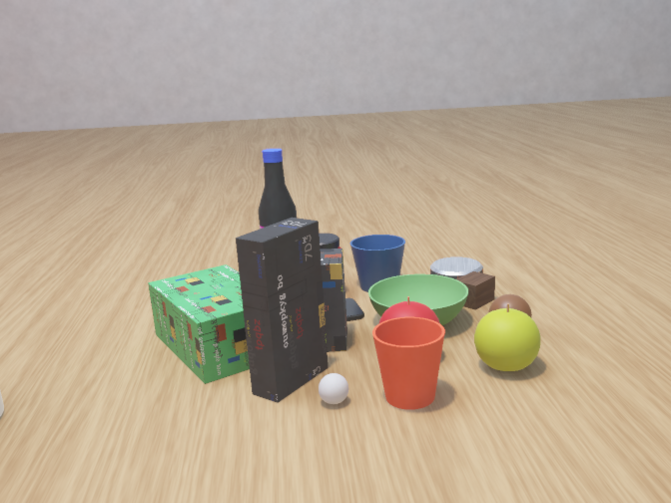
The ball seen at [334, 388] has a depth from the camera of 0.710 metres.
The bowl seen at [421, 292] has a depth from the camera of 0.970 metres.
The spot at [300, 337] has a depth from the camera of 0.754 metres.
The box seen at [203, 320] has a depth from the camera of 0.773 metres.
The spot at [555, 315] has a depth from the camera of 0.916 metres.
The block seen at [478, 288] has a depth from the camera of 0.950 metres.
